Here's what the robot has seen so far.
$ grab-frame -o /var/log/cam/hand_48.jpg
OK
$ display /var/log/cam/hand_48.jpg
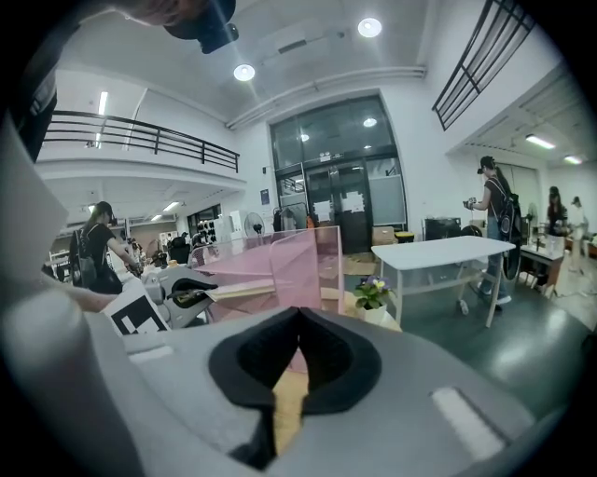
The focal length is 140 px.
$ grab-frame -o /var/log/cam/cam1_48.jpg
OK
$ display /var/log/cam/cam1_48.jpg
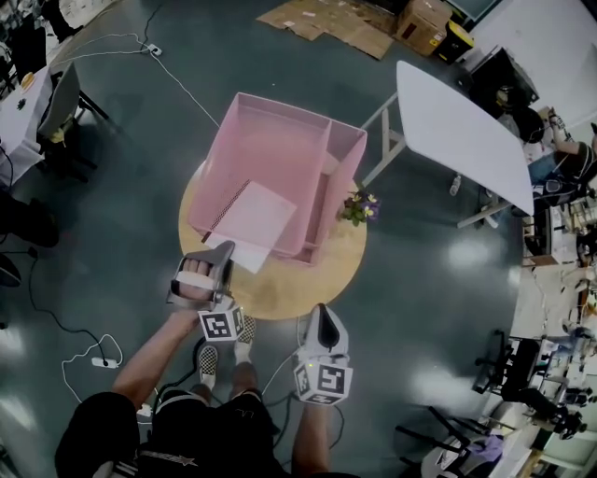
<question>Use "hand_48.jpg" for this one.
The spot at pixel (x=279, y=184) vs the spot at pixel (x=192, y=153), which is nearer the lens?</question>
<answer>spot at pixel (x=192, y=153)</answer>
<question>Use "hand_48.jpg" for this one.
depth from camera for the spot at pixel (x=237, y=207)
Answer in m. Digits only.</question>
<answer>4.27</answer>
